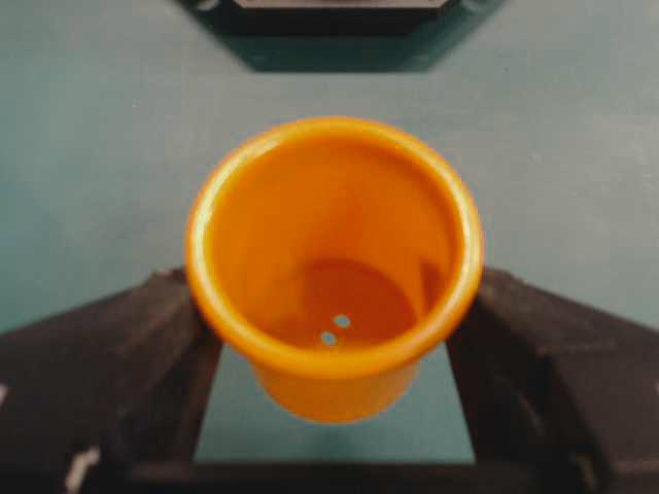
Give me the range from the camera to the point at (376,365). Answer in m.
0.106 metres
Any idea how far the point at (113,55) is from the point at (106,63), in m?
0.005 metres
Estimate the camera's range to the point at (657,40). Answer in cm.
26.3 centimetres
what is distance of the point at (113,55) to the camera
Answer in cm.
26.7 centimetres
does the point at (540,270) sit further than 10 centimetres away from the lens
Yep
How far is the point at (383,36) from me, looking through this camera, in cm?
26.8 centimetres
